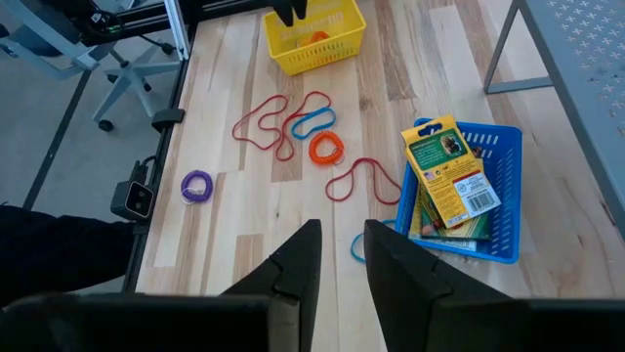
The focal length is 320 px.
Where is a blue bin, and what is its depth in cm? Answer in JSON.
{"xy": [498, 138], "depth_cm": 36.1}
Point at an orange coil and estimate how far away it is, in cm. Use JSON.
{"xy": [322, 160], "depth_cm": 44.4}
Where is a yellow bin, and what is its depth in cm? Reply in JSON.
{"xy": [333, 15], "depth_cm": 55.5}
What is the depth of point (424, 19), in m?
0.531
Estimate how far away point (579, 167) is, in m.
0.368
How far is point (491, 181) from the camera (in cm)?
37.4
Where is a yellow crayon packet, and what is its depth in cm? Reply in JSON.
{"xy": [443, 161], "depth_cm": 34.8}
